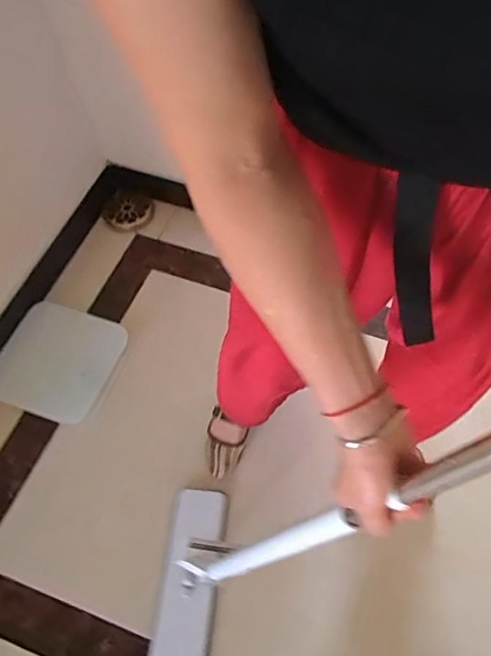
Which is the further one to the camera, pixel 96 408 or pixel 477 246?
pixel 96 408

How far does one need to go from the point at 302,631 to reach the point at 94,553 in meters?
0.44

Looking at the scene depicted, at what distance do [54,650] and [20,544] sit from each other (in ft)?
0.70

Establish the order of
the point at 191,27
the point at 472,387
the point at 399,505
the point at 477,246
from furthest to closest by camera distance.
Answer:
the point at 472,387 > the point at 477,246 > the point at 399,505 > the point at 191,27

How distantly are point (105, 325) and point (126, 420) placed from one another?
0.841 ft

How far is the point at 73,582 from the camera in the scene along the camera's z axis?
104.5cm

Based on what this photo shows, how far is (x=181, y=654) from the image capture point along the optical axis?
3.102 feet

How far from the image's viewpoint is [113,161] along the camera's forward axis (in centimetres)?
147.7

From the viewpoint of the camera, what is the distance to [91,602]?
103.0cm

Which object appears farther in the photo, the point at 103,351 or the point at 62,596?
the point at 103,351

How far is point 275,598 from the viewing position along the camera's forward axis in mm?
1021

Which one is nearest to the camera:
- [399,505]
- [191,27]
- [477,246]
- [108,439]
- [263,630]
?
[191,27]

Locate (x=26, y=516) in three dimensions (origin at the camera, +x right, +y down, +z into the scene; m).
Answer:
(-0.449, 0.387, 1.101)

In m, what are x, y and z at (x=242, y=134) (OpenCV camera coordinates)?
(-0.001, -0.113, 0.316)

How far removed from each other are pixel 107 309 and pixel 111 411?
283mm

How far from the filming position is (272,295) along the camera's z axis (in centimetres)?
36.2

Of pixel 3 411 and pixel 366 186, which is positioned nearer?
pixel 366 186

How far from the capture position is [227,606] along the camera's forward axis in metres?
1.01

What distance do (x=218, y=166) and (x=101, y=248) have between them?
1.20 meters

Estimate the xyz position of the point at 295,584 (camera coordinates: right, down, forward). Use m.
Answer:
(0.101, 0.515, 1.037)

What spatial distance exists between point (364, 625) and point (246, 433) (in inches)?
17.45

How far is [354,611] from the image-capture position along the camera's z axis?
100.9 cm

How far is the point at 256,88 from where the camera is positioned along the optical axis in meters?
0.30
